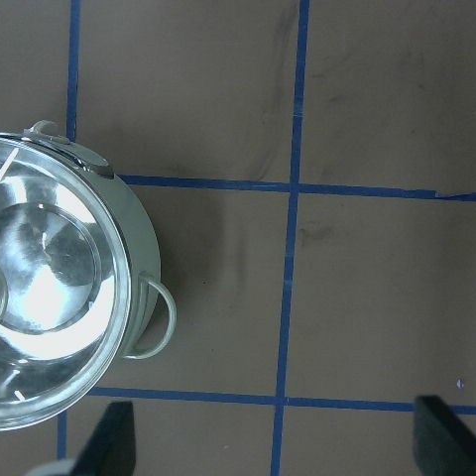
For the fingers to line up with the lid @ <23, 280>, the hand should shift 22 cm left.
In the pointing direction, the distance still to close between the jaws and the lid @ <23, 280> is 28 cm.
